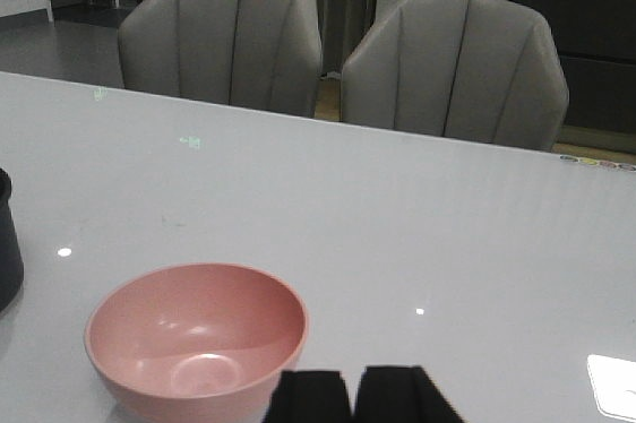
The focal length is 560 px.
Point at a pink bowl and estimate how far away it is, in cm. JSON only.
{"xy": [190, 344], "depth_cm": 40.0}
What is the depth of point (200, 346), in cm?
40.1
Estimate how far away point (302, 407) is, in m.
0.102
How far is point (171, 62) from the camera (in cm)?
127.3
